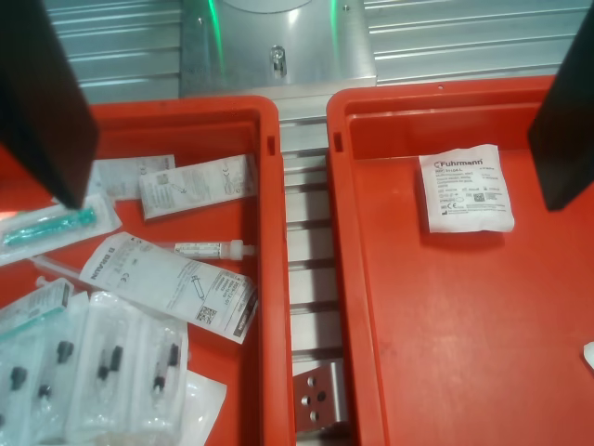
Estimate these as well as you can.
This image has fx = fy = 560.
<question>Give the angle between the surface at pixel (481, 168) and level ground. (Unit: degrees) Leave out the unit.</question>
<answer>4</answer>
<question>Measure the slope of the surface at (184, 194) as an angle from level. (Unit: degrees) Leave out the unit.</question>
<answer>22</answer>
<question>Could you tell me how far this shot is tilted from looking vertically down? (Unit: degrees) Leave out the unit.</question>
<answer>29</answer>
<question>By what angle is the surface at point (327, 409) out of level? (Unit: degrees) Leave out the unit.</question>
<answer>45</answer>
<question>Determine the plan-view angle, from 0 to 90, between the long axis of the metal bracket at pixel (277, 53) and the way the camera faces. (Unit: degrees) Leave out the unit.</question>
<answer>2</answer>
